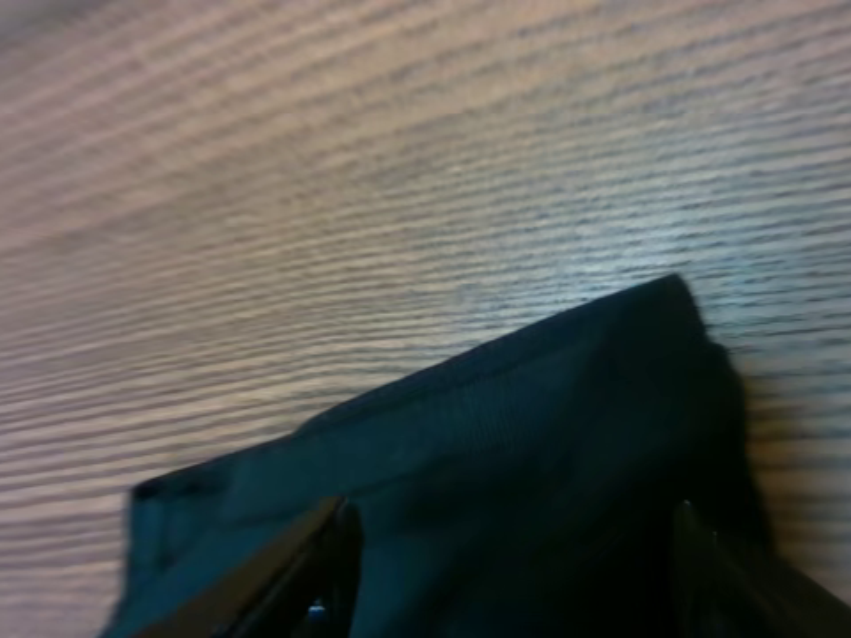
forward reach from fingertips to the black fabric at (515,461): 3 centimetres.
